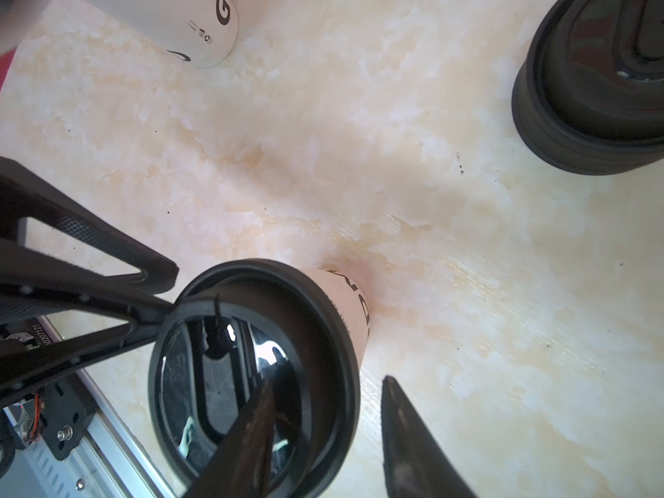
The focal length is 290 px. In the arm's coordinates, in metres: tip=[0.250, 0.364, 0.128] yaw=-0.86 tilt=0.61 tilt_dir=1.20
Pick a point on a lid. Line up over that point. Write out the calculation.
Lid: at (312, 323)
Going straight down, the gripper lands at: (325, 396)
Error right in the picture: about -0.006 m
Error up in the picture: about 0.022 m
Picture right, in the arm's axes = (cos(yaw), sin(yaw)) = (cos(-0.86), sin(-0.86)) = (0.652, -0.758)
Picture up, in the arm's axes = (-sin(yaw), cos(yaw)) = (0.758, 0.652)
Move = error right * picture right + error up * picture up = -0.006 * (0.652, -0.758) + 0.022 * (0.758, 0.652) = (0.013, 0.019) m
New position = tip + move = (0.250, 0.364) + (0.013, 0.019) = (0.263, 0.383) m
Distance to move = sqrt(0.013^2 + 0.019^2) = 0.023 m
Lined up before moving (within 0.02 m)? 0.023 >= 0.02, so no
